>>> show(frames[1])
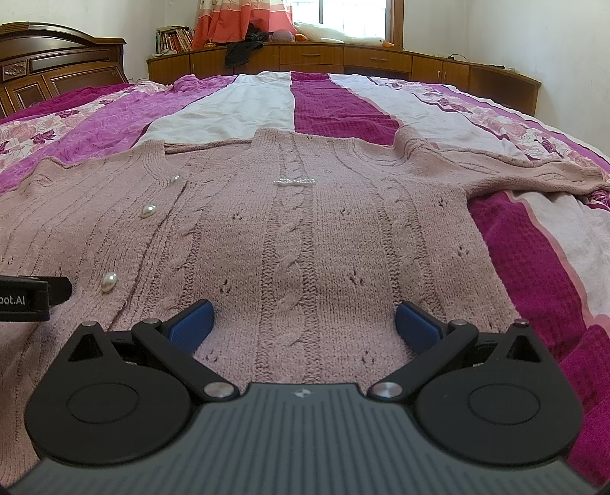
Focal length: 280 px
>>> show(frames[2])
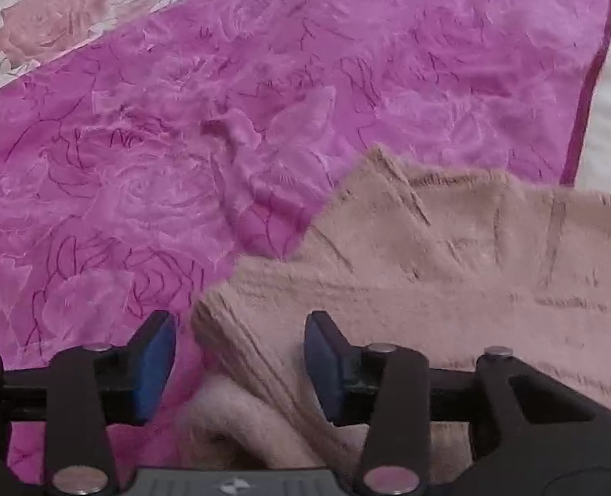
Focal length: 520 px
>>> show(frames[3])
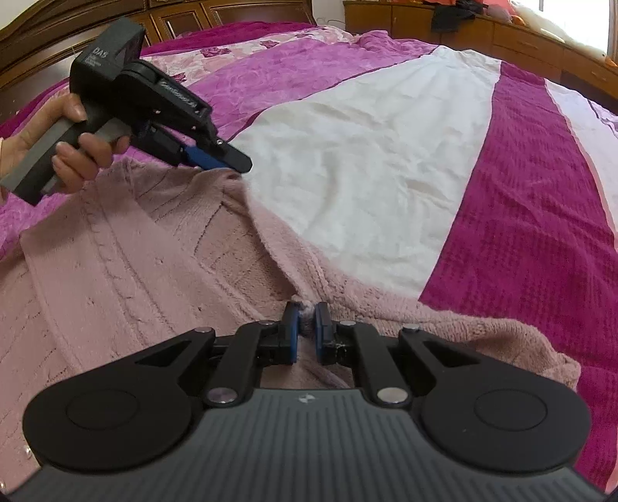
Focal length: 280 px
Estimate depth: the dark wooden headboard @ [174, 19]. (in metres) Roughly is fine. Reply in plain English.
0.8 metres, roughly.
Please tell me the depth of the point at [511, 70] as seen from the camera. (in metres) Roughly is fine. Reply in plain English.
Around 0.7 metres.
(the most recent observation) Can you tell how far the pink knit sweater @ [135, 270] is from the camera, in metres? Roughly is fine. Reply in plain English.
Roughly 0.2 metres.
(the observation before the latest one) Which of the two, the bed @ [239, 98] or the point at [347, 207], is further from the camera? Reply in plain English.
The bed @ [239, 98] is the more distant one.
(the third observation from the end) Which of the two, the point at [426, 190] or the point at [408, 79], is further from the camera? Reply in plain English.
Looks like the point at [408, 79].
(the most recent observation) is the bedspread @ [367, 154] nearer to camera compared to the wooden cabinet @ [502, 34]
Yes.
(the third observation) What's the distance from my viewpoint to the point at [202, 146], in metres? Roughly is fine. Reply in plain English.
0.2 metres from the camera.
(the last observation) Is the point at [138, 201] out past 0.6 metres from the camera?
No.
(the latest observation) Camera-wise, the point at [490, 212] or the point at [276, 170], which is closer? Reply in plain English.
Pretty sure it's the point at [490, 212].
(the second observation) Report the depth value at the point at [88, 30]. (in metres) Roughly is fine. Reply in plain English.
It's roughly 0.4 metres from the lens.
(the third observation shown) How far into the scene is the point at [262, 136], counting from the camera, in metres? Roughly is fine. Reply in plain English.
I'd say 0.3 metres.
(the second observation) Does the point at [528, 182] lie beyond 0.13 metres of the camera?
Yes.
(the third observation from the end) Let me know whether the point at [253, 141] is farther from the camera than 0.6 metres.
No.
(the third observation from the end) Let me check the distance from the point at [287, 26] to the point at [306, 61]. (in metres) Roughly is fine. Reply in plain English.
Looks like 0.6 metres.
